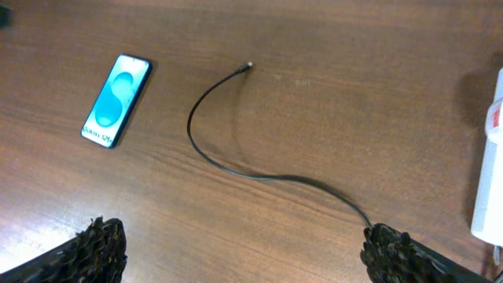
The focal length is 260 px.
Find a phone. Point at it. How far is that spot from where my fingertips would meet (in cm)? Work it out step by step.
Where the fingertips would meet: pixel (248, 234), depth ≈ 9.5 cm
Phone: pixel (124, 82), depth ≈ 43.4 cm
Forward = object depth - fingertip depth = 43.4 - 9.5 = 33.9 cm
Right of the fingertips ≈ -21.3 cm
Down from the fingertips ≈ -13.3 cm
Straight-line distance = √(forward² + right² + down²) = √(33.9² + (-21.3)² + (-13.3)²) = 42.2 cm
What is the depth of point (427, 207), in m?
0.292
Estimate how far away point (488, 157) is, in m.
0.279
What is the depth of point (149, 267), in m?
0.354
